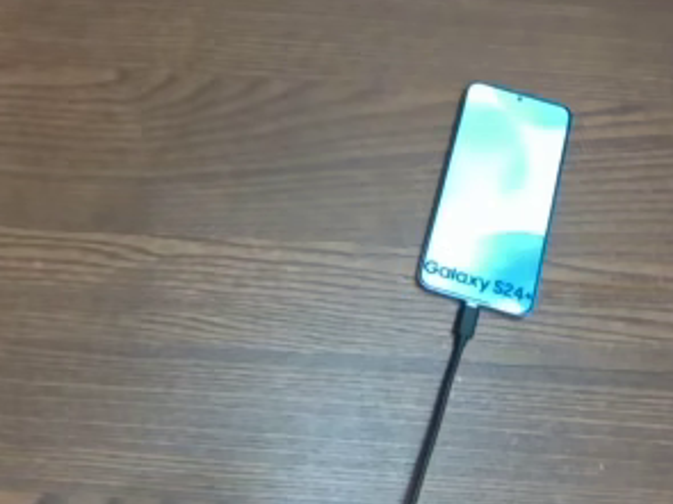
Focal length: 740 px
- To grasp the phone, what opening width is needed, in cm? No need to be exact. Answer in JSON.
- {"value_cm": 8}
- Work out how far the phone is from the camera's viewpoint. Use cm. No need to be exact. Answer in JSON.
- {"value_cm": 48}
